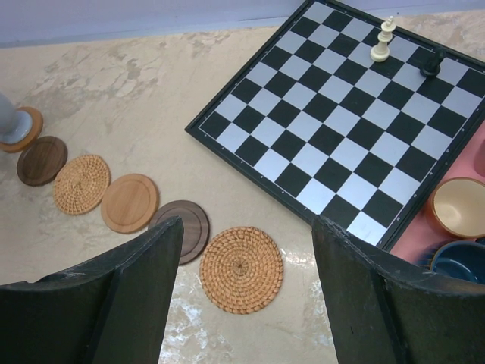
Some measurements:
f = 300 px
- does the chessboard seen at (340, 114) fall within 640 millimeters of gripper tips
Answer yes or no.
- Yes.
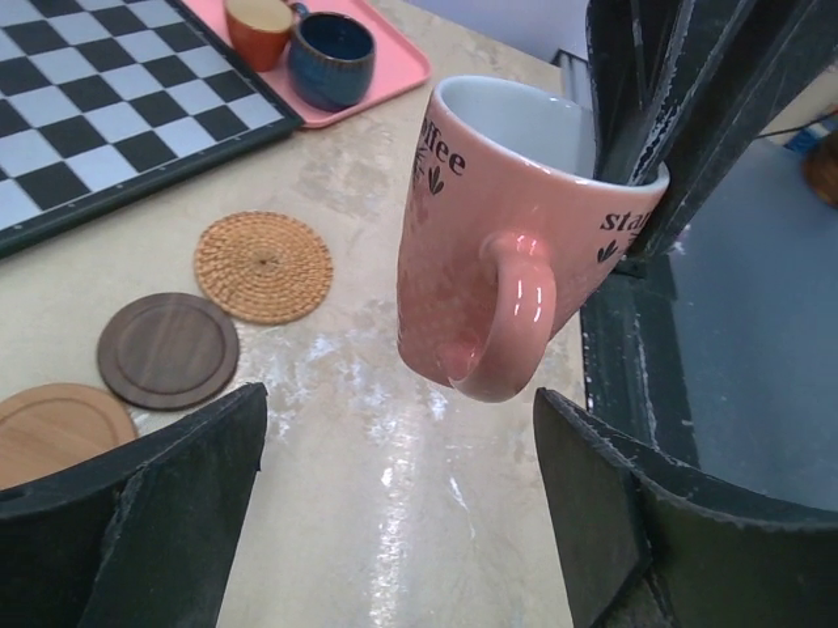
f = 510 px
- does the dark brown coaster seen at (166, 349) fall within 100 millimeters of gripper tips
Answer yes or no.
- No.
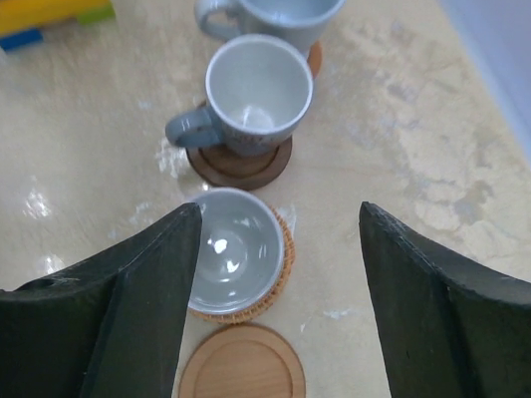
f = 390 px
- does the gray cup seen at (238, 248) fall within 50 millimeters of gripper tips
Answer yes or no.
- No.
